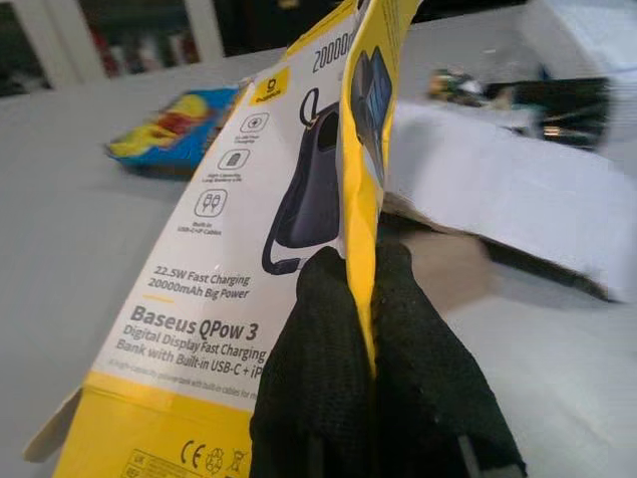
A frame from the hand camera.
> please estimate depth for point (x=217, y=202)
163 mm.
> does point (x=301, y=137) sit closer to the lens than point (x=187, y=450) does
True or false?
False.
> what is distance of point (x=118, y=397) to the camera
127 mm.
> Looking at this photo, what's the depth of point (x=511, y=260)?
214 mm.
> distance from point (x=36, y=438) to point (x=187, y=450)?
75 mm.
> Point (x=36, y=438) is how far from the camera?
146 mm.
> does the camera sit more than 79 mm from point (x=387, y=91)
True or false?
True.
